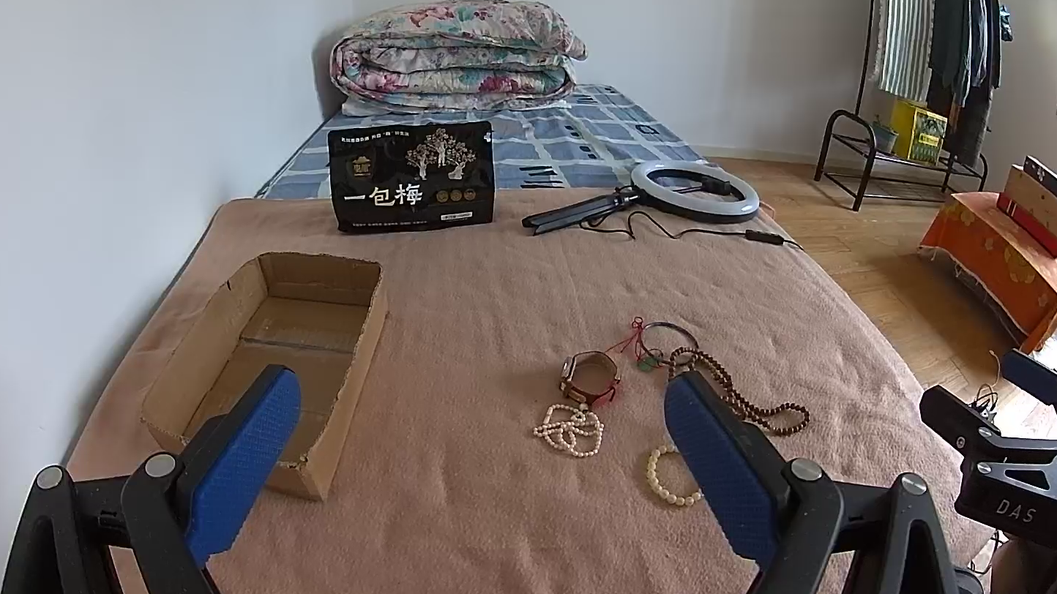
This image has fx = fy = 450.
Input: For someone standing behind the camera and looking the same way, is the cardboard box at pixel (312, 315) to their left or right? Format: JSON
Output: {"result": "left"}
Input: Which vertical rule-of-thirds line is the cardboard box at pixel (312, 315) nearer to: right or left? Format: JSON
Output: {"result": "left"}
